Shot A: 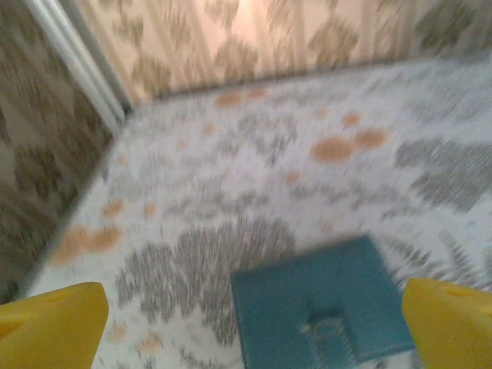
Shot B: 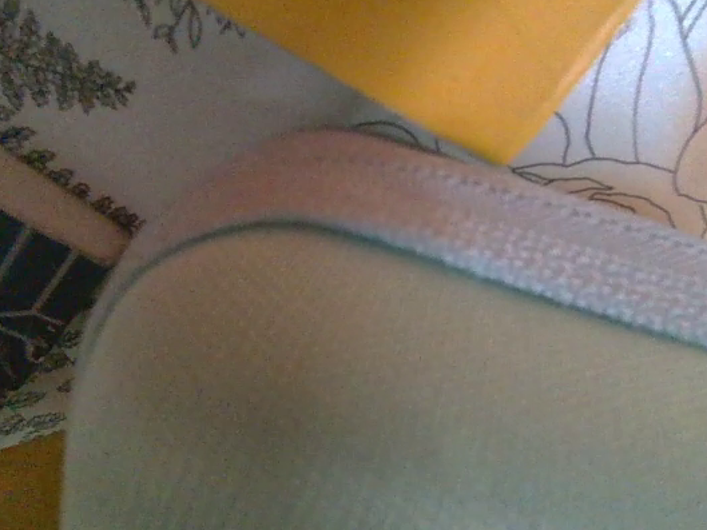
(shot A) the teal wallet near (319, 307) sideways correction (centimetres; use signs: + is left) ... -4.1
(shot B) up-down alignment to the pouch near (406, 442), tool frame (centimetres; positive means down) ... -4.1
